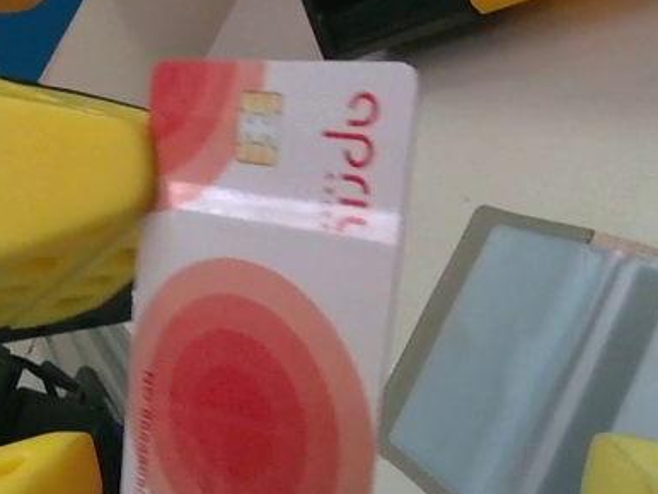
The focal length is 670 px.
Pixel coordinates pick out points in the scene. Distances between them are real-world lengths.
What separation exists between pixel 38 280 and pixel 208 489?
0.05m

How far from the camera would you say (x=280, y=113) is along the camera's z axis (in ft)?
0.33

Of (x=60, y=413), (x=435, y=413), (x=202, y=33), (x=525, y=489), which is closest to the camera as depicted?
(x=525, y=489)

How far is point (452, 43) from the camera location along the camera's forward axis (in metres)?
0.35

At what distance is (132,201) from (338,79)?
0.04m

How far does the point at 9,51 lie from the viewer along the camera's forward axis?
0.68 metres

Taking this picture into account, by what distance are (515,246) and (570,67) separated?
84mm

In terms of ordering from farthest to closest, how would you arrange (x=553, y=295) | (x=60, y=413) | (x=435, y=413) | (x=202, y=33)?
(x=202, y=33) → (x=60, y=413) → (x=435, y=413) → (x=553, y=295)

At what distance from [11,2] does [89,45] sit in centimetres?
8.4

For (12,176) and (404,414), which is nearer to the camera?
(12,176)

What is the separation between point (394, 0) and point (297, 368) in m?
0.28

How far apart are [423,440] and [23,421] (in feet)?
0.99

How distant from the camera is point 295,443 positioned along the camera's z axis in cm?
10.1

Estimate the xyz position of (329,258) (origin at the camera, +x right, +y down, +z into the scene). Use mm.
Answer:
(0, 2, 95)

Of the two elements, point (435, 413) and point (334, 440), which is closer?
point (334, 440)

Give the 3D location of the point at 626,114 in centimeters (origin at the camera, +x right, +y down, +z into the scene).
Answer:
(10.8, -4.8, 24.0)

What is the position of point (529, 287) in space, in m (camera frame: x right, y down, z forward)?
(0.070, 0.014, 0.233)

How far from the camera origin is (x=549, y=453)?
0.20 m

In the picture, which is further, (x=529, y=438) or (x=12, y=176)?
(x=529, y=438)

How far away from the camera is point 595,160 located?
0.24 meters

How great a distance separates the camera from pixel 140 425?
4.73 inches

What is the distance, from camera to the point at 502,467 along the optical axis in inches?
8.31

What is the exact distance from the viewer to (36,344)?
730mm
